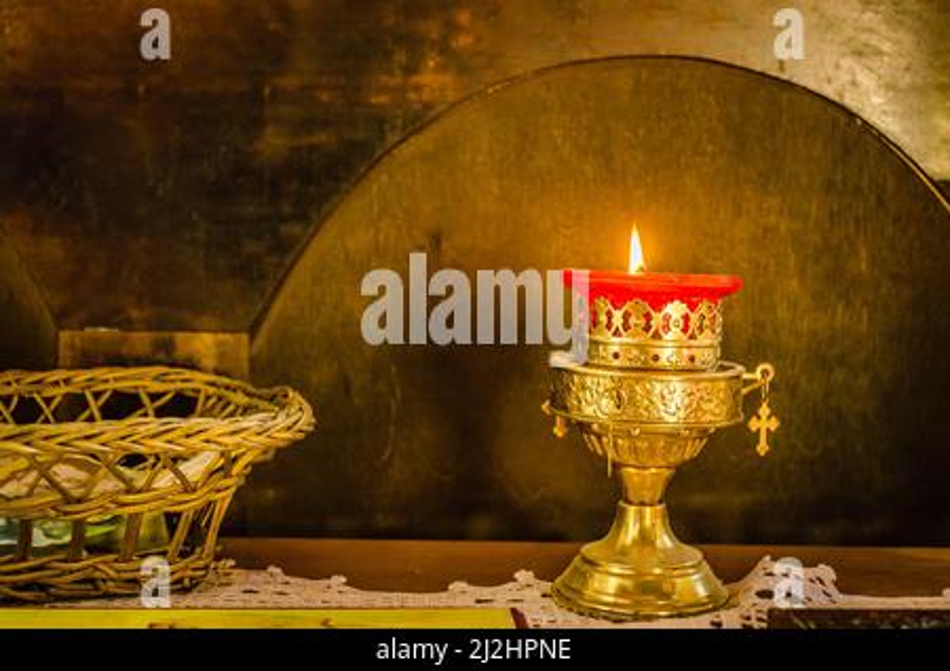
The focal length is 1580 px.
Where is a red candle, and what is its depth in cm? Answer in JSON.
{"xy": [651, 283], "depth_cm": 66.8}
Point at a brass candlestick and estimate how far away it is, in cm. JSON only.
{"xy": [647, 446], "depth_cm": 68.2}
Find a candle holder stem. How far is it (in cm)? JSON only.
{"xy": [640, 558], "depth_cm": 68.9}
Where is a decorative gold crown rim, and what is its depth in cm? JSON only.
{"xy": [649, 397], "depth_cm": 66.9}
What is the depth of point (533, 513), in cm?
84.6
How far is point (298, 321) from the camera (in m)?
0.837
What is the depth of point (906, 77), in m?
0.829
